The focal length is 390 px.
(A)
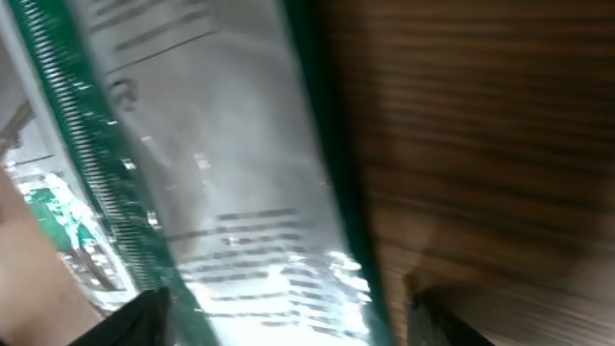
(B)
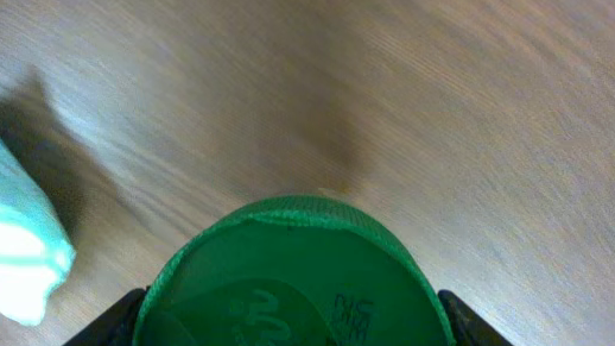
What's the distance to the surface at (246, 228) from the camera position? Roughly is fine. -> 8 centimeters.
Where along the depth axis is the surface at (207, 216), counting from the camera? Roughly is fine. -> 20 centimeters.
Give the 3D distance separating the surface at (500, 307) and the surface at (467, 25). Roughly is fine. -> 13 centimeters.
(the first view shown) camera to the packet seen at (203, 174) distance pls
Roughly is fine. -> 10 centimeters.
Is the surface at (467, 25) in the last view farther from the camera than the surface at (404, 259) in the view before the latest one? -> Yes.
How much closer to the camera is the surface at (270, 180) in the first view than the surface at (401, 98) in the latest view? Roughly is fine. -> 8 centimeters.
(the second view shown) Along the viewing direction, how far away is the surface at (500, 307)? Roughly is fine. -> 19 centimeters.
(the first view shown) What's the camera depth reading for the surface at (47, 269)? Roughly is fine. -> 24 centimeters.
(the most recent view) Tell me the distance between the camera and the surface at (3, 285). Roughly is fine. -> 19 centimeters.
